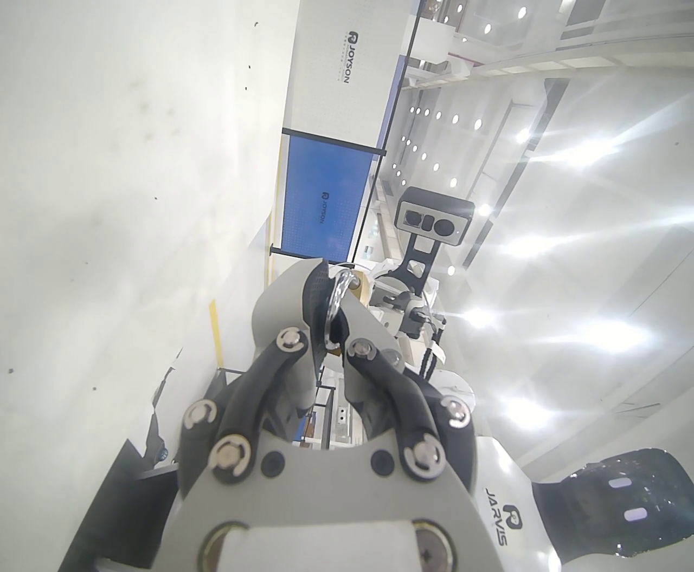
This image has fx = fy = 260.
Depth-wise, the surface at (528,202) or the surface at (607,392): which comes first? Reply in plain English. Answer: The surface at (607,392) sits closer.
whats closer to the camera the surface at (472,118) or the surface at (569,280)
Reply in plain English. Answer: The surface at (569,280) is closest.
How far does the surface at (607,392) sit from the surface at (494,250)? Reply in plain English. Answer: Just about 10.9 feet.
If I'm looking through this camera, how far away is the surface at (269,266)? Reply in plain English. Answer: The depth is 11.9 feet.
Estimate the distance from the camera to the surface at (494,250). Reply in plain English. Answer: About 19.3 feet.
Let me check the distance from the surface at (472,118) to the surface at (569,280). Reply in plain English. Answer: Roughly 14.8 feet in a straight line.
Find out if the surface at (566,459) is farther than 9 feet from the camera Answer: Yes
